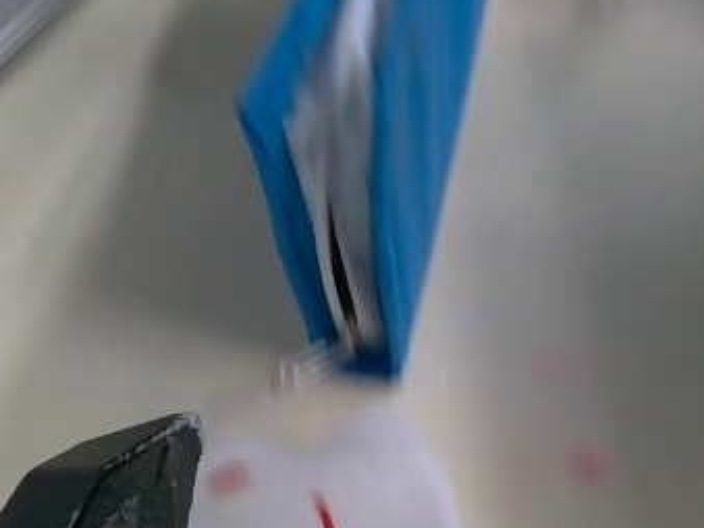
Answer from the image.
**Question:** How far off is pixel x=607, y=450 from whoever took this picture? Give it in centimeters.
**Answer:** Looks like 19.1 cm.

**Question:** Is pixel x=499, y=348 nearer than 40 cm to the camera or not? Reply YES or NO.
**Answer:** YES

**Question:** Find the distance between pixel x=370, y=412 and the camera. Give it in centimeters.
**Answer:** Looks like 18.8 cm.

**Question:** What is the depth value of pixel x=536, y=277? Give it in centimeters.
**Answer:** It's roughly 22.9 cm from the lens.

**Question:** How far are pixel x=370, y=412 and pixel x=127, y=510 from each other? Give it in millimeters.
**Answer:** ~116 mm

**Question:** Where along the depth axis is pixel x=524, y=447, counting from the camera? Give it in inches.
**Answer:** That's 7.5 in.

